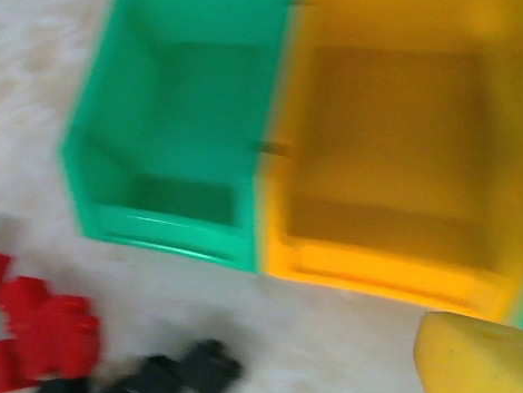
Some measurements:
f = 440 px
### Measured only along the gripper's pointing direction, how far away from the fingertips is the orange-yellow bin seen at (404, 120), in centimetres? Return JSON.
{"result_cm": 19.7}

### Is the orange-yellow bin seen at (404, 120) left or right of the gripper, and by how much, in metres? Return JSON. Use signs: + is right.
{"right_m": 0.133}

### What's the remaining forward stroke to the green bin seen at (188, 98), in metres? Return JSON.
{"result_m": 0.254}

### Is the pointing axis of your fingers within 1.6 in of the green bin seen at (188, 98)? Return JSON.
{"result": true}

